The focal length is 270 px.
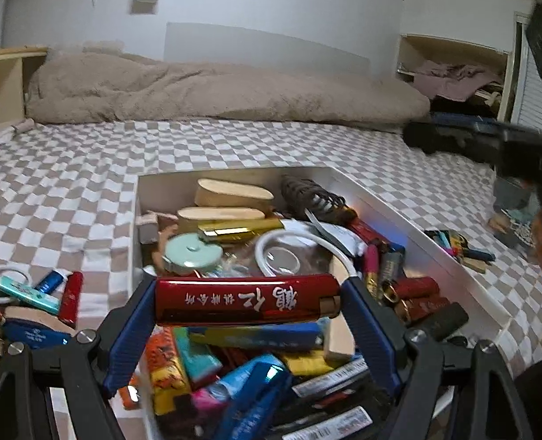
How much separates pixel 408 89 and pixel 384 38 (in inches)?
16.50

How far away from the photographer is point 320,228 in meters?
0.26

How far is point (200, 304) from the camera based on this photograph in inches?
3.90

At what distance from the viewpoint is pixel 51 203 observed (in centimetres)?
36.4

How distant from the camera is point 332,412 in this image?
0.389 ft

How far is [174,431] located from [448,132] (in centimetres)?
21.5

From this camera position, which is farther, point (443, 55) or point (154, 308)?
point (443, 55)

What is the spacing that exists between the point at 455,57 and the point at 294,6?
1.02 m

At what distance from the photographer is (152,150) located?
619mm

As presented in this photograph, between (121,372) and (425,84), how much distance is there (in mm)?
1738

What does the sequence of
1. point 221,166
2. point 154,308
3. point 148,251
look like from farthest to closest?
point 221,166 → point 148,251 → point 154,308

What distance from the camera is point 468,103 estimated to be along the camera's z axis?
1126 millimetres

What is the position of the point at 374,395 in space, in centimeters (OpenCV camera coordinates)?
(6.4, 10.5, 13.0)

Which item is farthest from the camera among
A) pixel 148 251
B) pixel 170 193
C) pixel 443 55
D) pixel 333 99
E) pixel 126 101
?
pixel 443 55

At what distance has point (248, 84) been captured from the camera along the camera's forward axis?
3.248 feet

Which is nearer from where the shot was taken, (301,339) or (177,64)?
(301,339)

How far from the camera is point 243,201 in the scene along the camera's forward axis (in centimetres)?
29.7

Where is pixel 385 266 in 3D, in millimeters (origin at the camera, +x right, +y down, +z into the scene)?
(109, 45, 239)

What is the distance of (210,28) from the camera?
39.81 inches

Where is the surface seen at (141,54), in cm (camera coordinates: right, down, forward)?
(-57.8, -75.8, 96.9)

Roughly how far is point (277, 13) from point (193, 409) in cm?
147.8

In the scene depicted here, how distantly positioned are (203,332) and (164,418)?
0.195 ft

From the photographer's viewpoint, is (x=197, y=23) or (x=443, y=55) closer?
(x=197, y=23)
